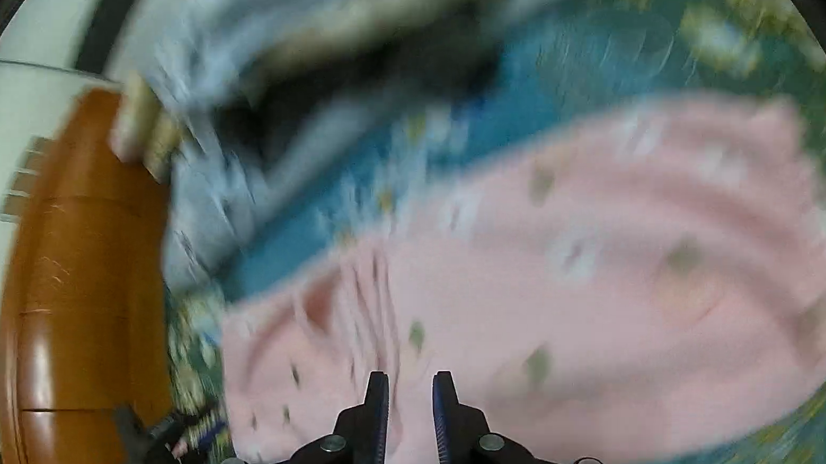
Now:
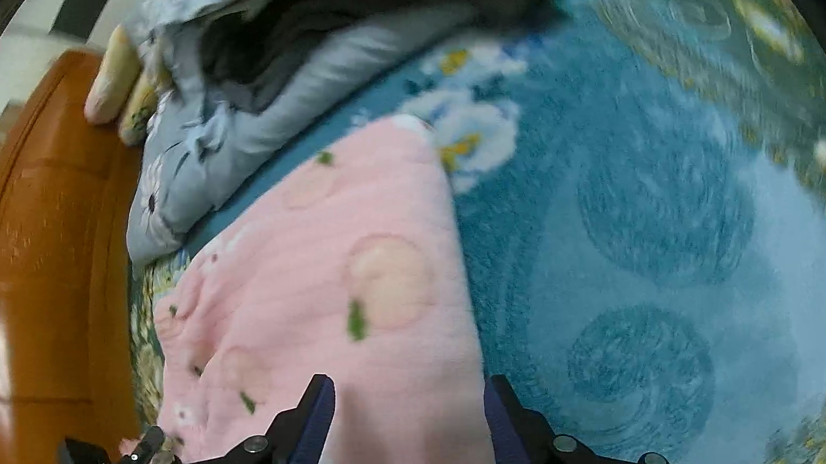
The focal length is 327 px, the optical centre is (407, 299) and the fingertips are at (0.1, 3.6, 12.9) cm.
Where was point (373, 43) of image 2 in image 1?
[349, 118]
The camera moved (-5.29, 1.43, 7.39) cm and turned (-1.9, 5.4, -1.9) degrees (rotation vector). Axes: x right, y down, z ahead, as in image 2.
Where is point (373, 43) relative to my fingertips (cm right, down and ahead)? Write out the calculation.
Same point in image 1: (349, 118)
Lens distortion: too large to triangulate
Estimated depth ≈ 21.2 cm
Right of the camera ≈ -2.8 cm
Down from the camera ≈ -21.6 cm
From the fingertips = (right, down, depth) − fingertips = (-2.8, -21.6, 21.2) − (0.1, 3.6, 12.9) = (-2.9, -25.2, 8.3) cm
Between the fingers? no
